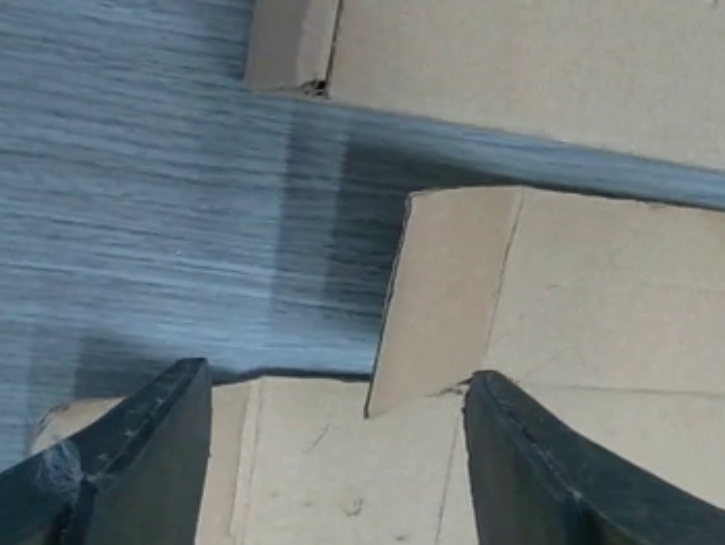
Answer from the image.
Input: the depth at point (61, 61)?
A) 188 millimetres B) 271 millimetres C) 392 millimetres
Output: A)
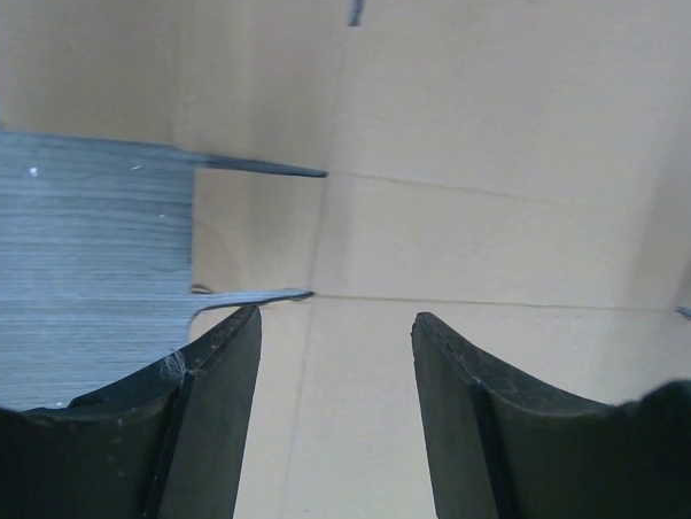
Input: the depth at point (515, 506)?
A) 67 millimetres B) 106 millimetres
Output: A)
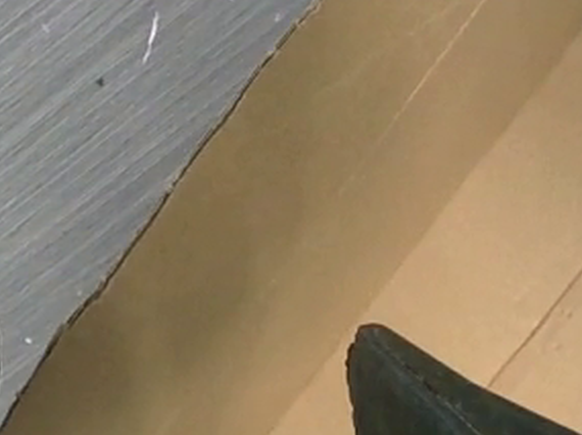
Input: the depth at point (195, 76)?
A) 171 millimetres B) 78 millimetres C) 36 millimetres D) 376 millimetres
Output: D)
